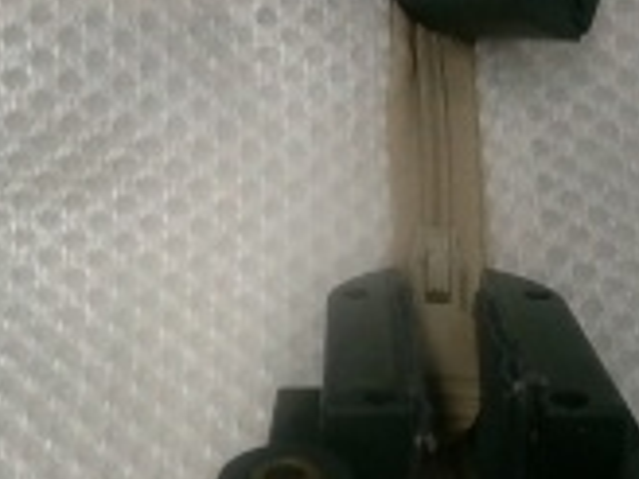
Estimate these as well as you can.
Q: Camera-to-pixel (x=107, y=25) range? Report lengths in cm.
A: roughly 12.0 cm
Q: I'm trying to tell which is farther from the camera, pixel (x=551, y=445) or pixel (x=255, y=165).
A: pixel (x=255, y=165)
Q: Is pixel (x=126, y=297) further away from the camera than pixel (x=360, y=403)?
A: yes
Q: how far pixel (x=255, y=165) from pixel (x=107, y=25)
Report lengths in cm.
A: roughly 2.8 cm
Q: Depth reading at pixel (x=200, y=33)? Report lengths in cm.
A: roughly 12.1 cm
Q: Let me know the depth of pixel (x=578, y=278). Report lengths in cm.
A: roughly 11.7 cm
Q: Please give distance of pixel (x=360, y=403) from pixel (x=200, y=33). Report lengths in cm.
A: roughly 6.8 cm
